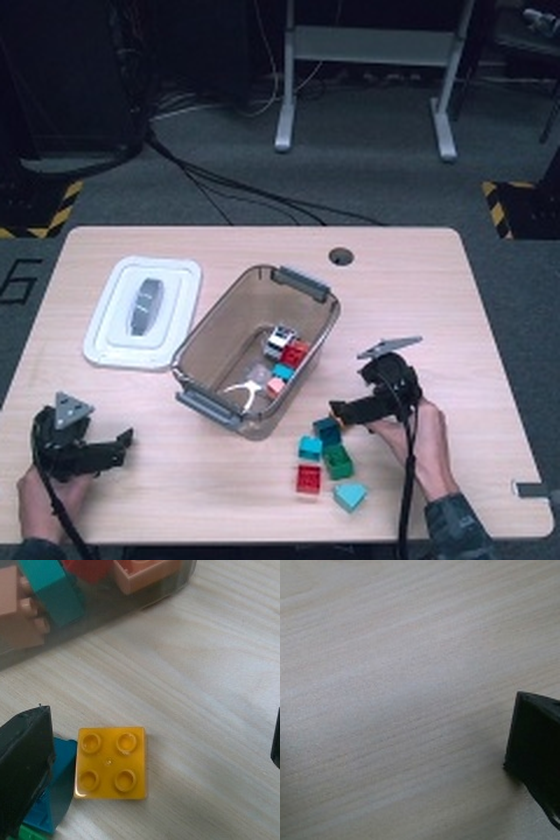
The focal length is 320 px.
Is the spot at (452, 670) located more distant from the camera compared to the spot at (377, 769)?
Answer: Yes
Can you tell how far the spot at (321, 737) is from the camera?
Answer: From the viewpoint of this photo, the spot at (321, 737) is 10.3 cm away.
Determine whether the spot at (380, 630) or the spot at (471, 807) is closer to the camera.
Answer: From the camera's viewpoint, the closer of the spot at (380, 630) and the spot at (471, 807) is the spot at (471, 807).
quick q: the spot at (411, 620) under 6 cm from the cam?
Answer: No
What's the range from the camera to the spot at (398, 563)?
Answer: The camera is separated from the spot at (398, 563) by 14.6 cm.
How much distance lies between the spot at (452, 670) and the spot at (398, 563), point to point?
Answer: The vector from the spot at (452, 670) to the spot at (398, 563) has a length of 5.9 cm.
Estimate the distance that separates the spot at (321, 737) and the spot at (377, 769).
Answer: The real-world distance between the spot at (321, 737) and the spot at (377, 769) is approximately 2.1 cm.
